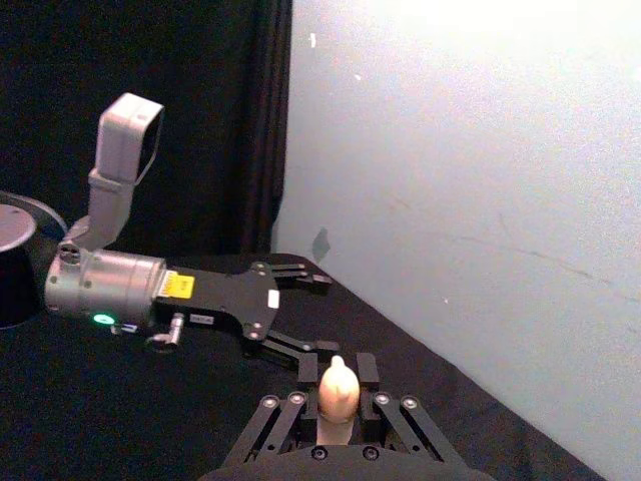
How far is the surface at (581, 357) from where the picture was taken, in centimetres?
~38.6 cm
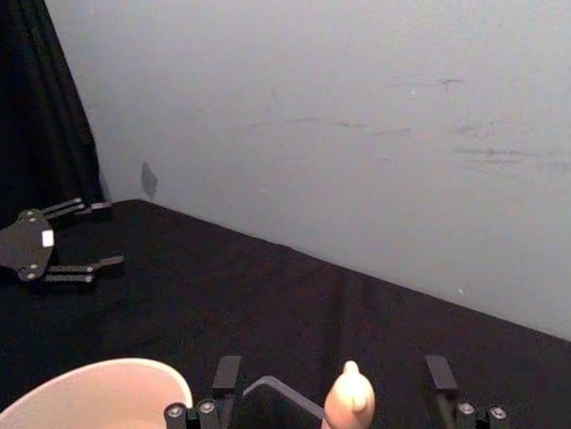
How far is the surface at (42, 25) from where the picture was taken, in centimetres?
~89.7 cm
